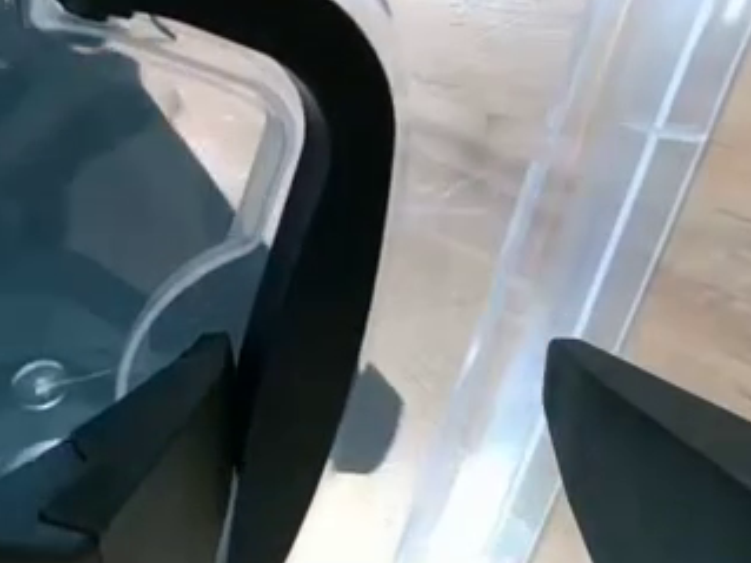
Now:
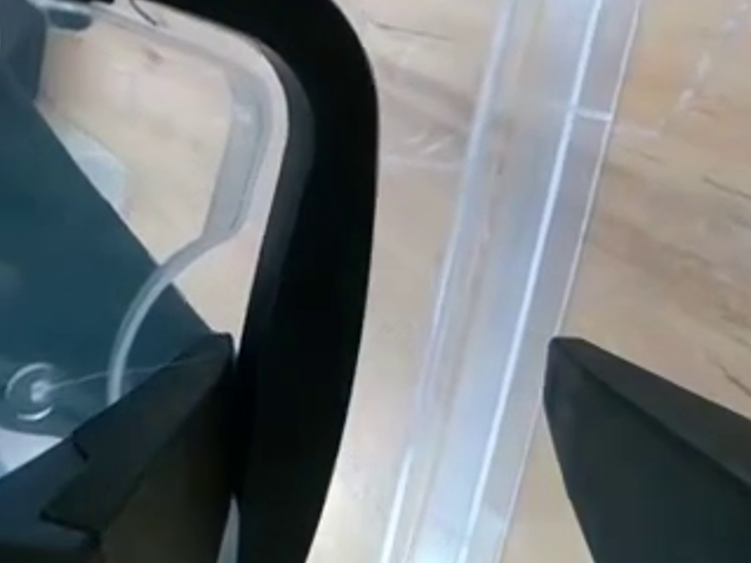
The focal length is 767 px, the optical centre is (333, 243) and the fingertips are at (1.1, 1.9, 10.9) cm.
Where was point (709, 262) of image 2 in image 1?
[731, 293]
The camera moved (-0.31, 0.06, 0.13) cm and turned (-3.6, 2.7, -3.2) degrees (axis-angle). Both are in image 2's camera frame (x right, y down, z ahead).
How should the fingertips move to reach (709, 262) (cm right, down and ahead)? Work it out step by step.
In image 1: (731, 293)
Lens distortion: small
With the camera's turn undone = (731, 293) rotated by (3.6, -2.7, 3.2) degrees = (683, 265)
Parallax in x = 683 - 709 = -26 px
Pixels from centre = 683 - 333 = 350 px
Depth = (focal length · move right - pixels from centre · move ahead) / parallax = (767 · (-0.31) - 350 · 0.13) / (-26) = (-237.77 - 45.5) / (-26) = -283.27 / (-26) = 10.9 cm
Right of the camera = (x - centre x) · depth / focal length = (709 - 333) · 10.9 / 767 = 5.3 cm
Down from the camera = (y - centre y) · depth / focal length = (262 - 243) · 10.9 / 767 = 0.3 cm
Offset = (right, down, depth) - fingertips = (5.3, 0.3, 10.9) - (1.1, 1.9, 10.9) = (4.2, -1.6, 0.0) cm
Would the fingertips close on that exact spot? maybe
